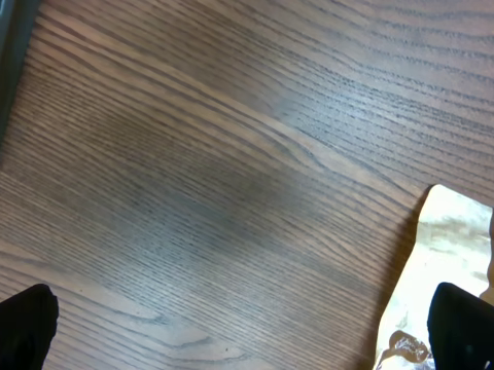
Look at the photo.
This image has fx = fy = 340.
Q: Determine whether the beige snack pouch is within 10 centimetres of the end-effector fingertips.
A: Nope.
